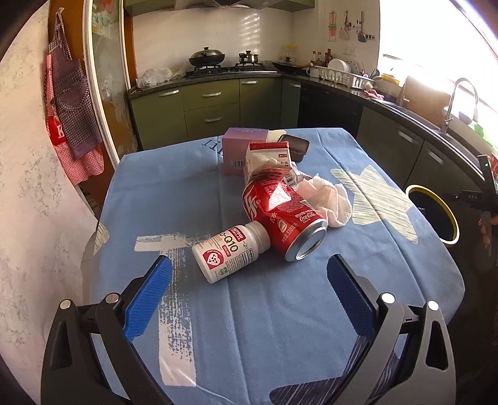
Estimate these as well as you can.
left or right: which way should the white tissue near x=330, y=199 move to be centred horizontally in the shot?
left
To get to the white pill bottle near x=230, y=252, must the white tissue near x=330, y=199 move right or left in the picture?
left
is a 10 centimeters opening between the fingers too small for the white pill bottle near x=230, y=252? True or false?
false
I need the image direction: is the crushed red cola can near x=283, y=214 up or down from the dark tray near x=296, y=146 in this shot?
down
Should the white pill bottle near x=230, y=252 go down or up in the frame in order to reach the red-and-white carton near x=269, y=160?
up
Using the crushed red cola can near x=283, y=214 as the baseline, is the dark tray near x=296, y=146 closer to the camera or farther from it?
farther
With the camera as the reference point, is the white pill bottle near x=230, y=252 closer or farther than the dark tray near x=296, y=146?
closer
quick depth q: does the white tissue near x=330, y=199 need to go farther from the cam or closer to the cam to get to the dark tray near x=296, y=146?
farther
